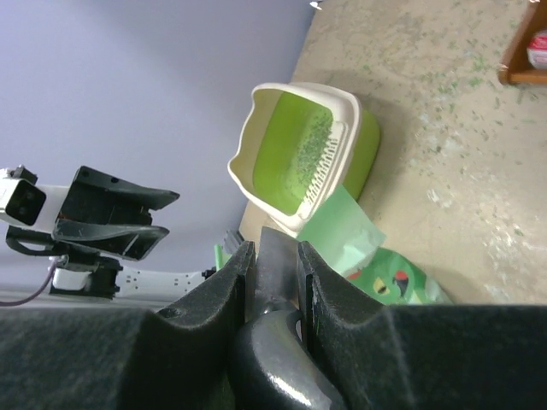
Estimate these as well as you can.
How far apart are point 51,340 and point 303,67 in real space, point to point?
about 38.5 inches
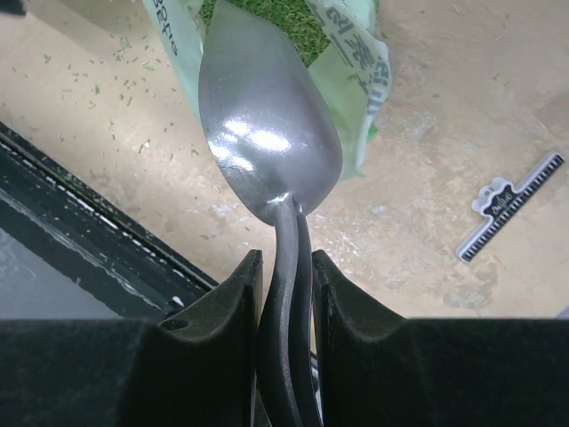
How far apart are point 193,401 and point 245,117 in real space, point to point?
about 4.1 inches
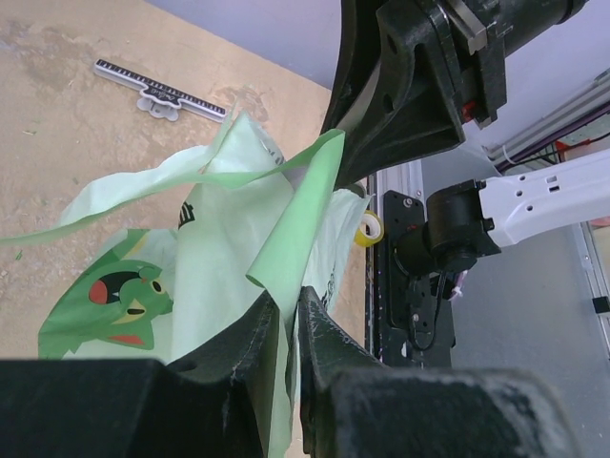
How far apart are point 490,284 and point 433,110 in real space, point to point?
about 19.2 inches
